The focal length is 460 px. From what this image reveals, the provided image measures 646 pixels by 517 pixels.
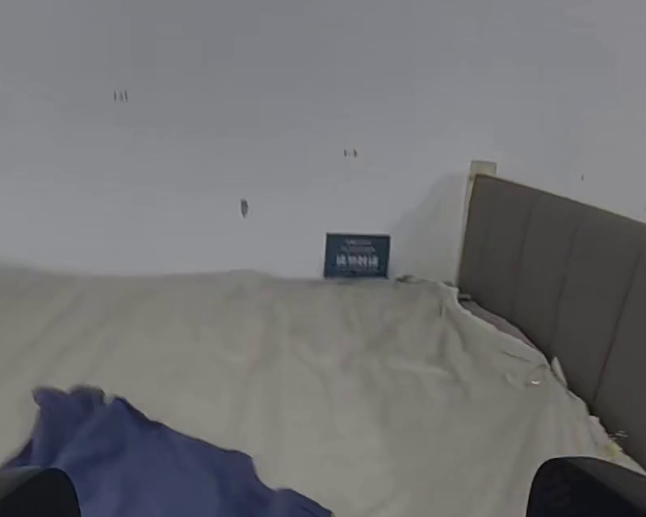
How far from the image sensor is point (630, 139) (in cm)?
123.8

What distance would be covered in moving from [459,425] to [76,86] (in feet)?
3.811

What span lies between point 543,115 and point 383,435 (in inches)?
41.36

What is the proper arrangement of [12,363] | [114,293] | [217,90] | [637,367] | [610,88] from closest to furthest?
1. [637,367]
2. [12,363]
3. [114,293]
4. [217,90]
5. [610,88]

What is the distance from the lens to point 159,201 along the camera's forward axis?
1.148 metres

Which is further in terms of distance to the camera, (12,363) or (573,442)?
(12,363)

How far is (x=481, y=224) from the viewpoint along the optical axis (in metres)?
1.055

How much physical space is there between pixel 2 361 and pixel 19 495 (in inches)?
29.95

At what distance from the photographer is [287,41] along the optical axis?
3.518 ft

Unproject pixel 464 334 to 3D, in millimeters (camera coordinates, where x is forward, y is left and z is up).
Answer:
(850, -272, -147)

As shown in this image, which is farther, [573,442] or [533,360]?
[533,360]

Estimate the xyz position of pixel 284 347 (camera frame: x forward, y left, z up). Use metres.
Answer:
(0.806, 0.068, -0.159)

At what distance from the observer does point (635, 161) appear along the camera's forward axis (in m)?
1.261

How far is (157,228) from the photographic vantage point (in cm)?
116.5

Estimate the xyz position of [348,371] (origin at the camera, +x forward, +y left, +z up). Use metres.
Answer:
(0.734, -0.042, -0.184)

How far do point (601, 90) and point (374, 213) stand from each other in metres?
0.819

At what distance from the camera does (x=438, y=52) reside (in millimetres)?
1117

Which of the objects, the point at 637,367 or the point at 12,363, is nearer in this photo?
the point at 637,367

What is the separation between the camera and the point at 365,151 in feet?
3.852

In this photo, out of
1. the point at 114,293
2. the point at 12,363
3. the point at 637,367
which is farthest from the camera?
the point at 114,293

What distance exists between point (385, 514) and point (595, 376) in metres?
0.379

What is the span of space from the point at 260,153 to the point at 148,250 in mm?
395

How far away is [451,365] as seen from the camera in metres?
0.748
